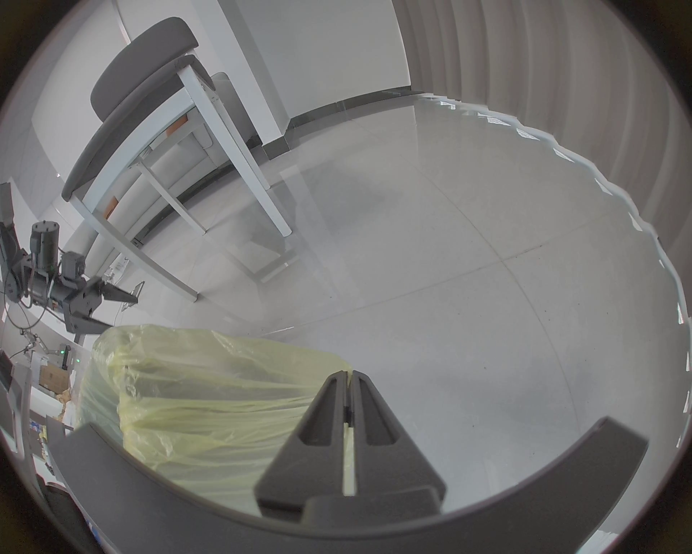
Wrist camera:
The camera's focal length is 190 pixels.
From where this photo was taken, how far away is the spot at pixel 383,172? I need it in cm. Approximately 51.1 cm.
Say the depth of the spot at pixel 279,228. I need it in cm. 43.9 cm or so.
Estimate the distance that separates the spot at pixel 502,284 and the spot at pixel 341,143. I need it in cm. Straight line: 87.0 cm.
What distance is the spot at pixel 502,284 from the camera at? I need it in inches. Approximately 9.8 in.
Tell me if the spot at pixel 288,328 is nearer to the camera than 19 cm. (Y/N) N.
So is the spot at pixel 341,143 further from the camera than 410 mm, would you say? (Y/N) Y.
